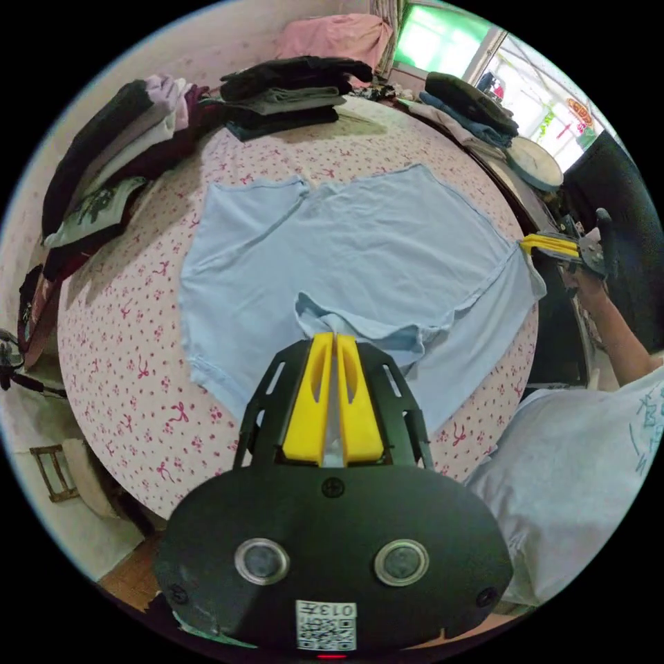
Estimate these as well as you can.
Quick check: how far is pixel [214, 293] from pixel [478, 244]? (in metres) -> about 0.406 metres
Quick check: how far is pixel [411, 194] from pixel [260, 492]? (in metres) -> about 0.394 metres
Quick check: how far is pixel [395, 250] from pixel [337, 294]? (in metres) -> about 0.103 metres
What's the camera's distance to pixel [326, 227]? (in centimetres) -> about 23.1 centimetres
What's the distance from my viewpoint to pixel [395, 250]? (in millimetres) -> about 233 millimetres
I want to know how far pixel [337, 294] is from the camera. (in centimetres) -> about 21.4 centimetres
